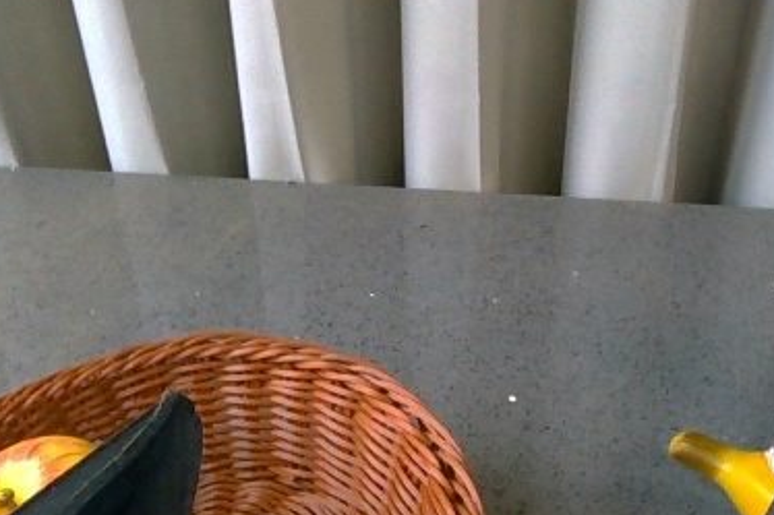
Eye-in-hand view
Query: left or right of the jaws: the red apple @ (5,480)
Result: Left
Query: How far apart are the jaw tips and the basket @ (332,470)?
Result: 0.302 m
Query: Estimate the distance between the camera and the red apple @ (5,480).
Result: 0.313 m
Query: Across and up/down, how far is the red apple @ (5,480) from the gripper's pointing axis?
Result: Left by 0.179 m / down by 0.163 m
